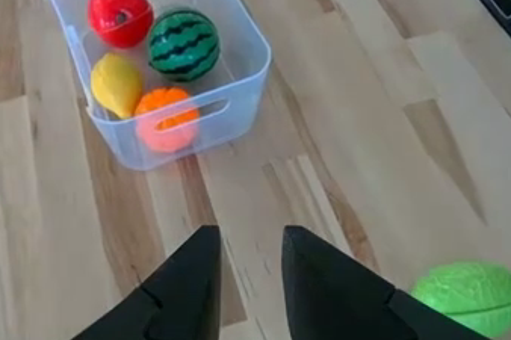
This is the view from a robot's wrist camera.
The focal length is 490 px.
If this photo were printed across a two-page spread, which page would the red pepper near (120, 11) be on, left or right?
left
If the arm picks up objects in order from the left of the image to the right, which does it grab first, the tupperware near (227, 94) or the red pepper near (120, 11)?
the red pepper
